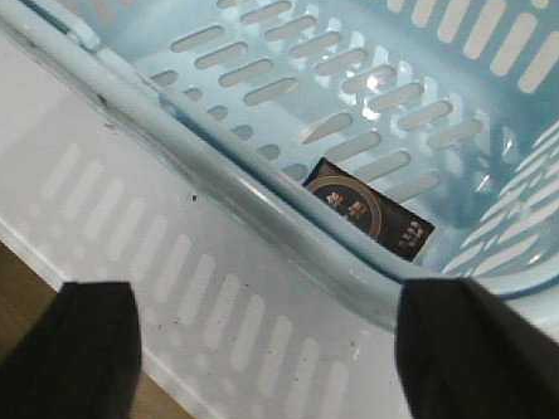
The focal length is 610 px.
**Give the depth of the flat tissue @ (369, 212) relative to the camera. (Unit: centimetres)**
33.8 centimetres.

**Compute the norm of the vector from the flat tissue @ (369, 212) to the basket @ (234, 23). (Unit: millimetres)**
Close to 171 millimetres.

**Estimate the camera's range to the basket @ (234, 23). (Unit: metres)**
Maybe 0.416 metres.

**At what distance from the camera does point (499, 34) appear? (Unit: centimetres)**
34.9 centimetres, roughly.

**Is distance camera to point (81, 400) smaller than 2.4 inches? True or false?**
false

